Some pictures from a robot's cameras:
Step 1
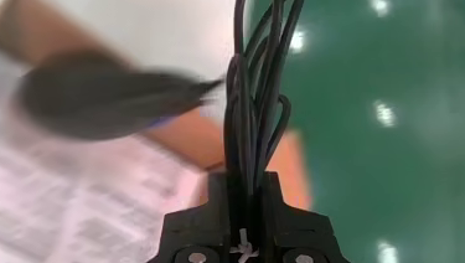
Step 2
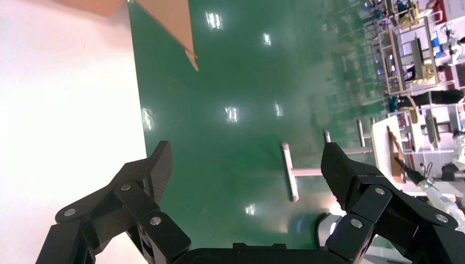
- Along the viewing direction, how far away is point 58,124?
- Roughly 259 millimetres.
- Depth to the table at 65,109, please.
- Roughly 265 millimetres.
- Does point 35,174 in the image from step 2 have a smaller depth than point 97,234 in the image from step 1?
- Yes.
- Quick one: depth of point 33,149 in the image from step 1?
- Roughly 300 millimetres.
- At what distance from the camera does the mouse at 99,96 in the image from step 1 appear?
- Roughly 287 millimetres.
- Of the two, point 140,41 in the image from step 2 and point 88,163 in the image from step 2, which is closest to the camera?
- Point 88,163 in the image from step 2.
